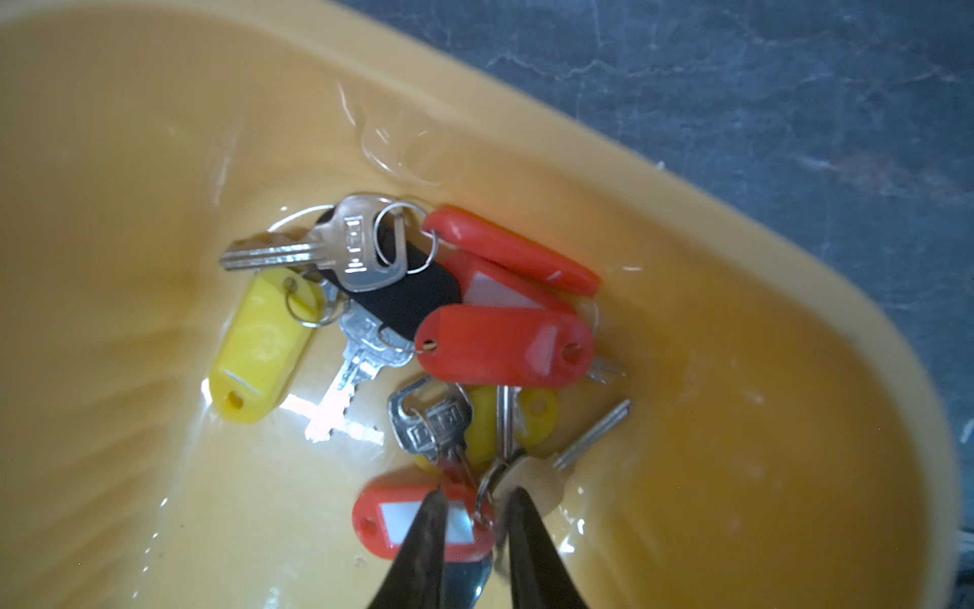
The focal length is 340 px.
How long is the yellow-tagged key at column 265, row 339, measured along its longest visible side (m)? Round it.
0.05

